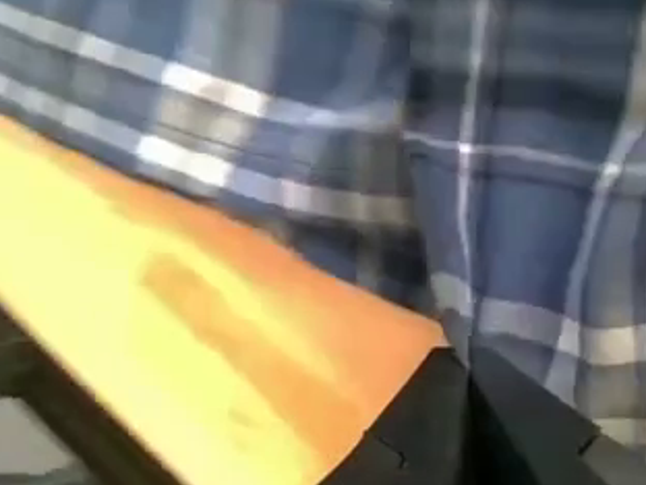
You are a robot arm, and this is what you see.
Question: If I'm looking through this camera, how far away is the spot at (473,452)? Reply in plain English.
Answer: 84 mm.

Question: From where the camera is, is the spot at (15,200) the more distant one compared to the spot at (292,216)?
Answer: Yes

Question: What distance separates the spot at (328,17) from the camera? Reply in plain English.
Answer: Roughly 144 mm from the viewpoint.

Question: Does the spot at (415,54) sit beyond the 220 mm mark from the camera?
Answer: No

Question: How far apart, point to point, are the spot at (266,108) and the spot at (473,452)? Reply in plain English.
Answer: Around 95 mm.

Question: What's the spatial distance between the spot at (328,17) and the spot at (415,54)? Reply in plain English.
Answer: It comes to 24 mm.

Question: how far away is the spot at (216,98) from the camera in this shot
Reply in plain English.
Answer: About 160 mm.

